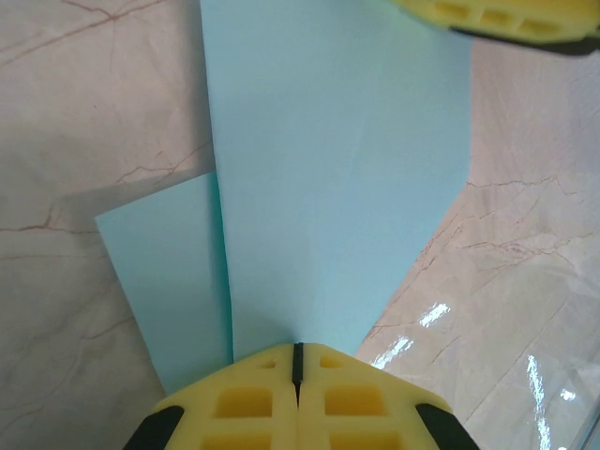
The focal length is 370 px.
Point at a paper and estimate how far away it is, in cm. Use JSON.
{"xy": [163, 239], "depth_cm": 7.3}
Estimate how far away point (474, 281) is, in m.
0.143
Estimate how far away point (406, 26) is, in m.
0.109
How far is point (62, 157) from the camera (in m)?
0.064
